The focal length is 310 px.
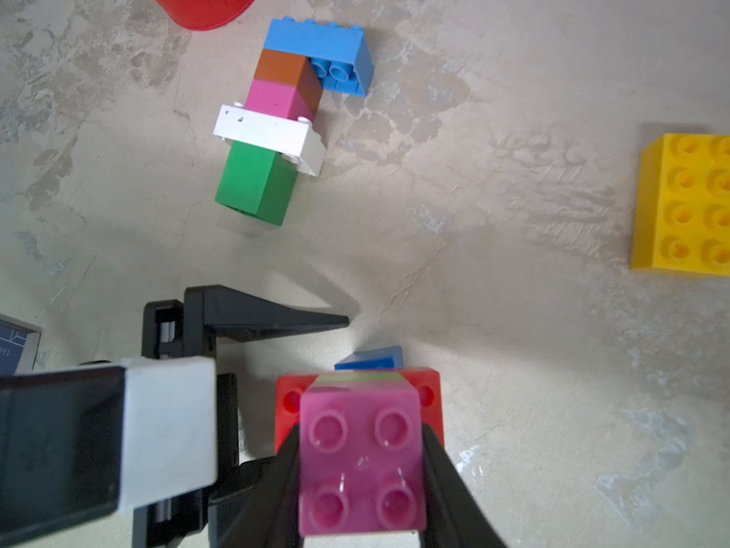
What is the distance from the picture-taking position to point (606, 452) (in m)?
0.170

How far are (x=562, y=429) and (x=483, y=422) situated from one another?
4.2cm

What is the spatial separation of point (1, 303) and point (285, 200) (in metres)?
0.284

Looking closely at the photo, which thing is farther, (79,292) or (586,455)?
(79,292)

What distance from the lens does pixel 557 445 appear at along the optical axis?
0.573 ft

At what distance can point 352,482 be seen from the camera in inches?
3.03

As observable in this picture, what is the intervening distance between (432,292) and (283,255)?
0.345ft

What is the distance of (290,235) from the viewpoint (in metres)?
0.217

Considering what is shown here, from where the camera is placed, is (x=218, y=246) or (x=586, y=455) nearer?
(x=586, y=455)

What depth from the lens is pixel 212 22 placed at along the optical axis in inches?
9.51

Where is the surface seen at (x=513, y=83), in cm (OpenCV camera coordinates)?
(9.4, -11.2, 19.4)

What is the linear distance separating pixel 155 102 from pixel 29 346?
0.215m

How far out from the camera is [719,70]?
17.0cm

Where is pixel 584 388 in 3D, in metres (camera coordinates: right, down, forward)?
(0.123, 0.059, 0.174)

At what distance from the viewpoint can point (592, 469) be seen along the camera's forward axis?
0.559 ft

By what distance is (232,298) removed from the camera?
0.547 ft

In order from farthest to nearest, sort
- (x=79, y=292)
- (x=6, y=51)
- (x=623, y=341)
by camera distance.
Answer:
1. (x=6, y=51)
2. (x=79, y=292)
3. (x=623, y=341)
